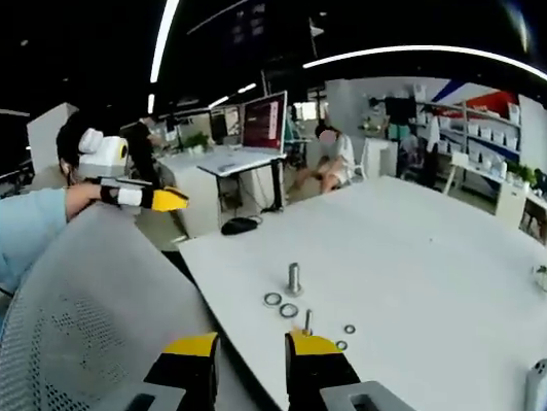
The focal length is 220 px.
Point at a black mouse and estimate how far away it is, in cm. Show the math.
Location: (238, 226)
Endpoints: (222, 226), (257, 226)
Size in pixels = 257 - 222 = 35 px
Actual size: about 10.5 cm
Depth = focal length * actual size / size in pixels = 220 * 10.5 / 35 = 66.0 cm
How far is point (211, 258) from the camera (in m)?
0.555
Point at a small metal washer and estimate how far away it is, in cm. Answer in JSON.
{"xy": [287, 309], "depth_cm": 37.0}
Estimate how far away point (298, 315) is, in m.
0.352
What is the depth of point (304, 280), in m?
0.430
